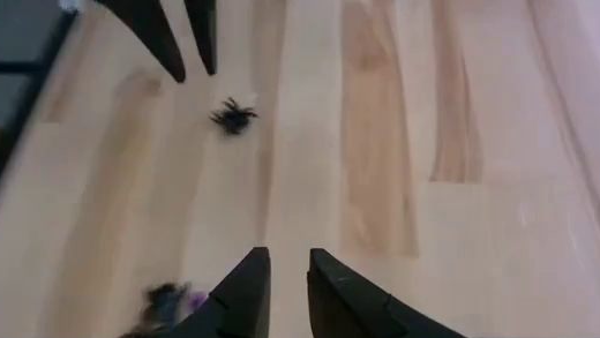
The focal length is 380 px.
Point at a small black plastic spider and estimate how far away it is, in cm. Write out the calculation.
Position in the image: (234, 117)
Endpoints: (221, 127), (242, 107)
Size in pixels = √((242 - 221)² + (127 - 107)²) = 29 px
Actual size ≈ 2.1 cm
Distance = focal length × actual size / size in pixels = 380 × 2.1 / 29 = 27.5 cm
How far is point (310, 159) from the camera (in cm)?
24.3
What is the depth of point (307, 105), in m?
0.263
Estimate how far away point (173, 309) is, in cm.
20.5
